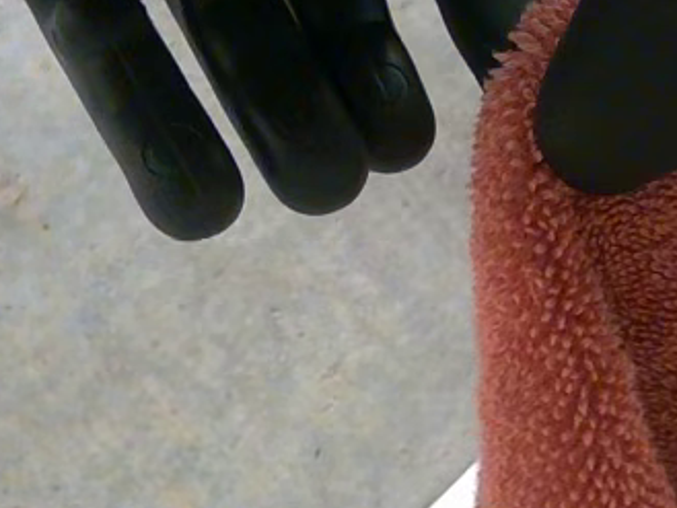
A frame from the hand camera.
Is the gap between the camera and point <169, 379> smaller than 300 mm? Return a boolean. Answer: False
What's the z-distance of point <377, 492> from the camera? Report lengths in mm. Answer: ~675 mm
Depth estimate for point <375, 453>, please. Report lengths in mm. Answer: ~674 mm
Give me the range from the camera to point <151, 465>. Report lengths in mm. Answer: ~646 mm
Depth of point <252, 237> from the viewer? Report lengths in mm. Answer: ~656 mm
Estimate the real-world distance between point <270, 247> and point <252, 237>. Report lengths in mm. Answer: ~17 mm
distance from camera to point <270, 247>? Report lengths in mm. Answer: ~658 mm
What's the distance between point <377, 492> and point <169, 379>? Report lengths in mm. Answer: ~193 mm
